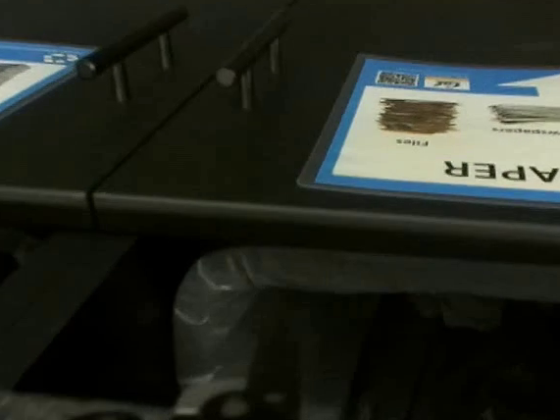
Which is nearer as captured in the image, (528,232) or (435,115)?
(528,232)

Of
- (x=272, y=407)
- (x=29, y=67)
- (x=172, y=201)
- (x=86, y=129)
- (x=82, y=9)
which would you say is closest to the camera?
(x=272, y=407)

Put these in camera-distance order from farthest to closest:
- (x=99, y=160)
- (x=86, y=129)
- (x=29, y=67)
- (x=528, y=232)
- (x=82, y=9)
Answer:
(x=82, y=9) > (x=29, y=67) > (x=86, y=129) > (x=99, y=160) > (x=528, y=232)

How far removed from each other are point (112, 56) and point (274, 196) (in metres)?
0.15

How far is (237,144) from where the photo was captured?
14.88 inches

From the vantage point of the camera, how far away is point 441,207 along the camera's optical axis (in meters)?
0.31

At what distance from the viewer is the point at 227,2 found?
720mm

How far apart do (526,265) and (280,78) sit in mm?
233

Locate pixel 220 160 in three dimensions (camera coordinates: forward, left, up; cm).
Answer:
(36.1, 2.9, 2.4)

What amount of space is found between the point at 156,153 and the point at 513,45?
1.056ft

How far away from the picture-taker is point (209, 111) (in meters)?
0.42

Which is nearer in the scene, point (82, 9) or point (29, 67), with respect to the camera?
point (29, 67)

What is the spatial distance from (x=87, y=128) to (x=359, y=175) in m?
0.16

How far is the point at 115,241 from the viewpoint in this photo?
33.4 cm

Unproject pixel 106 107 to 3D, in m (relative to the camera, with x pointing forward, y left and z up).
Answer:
(0.433, 0.099, 0.059)

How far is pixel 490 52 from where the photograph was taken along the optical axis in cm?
53.6

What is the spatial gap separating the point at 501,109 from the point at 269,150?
0.15 metres

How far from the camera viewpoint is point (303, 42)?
56.9cm

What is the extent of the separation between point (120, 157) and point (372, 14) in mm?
367

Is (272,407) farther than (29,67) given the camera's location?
No

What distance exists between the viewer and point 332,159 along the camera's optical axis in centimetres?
35.9

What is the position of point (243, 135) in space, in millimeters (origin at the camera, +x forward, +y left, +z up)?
(389, 19, 39)

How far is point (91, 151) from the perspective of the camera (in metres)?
0.37
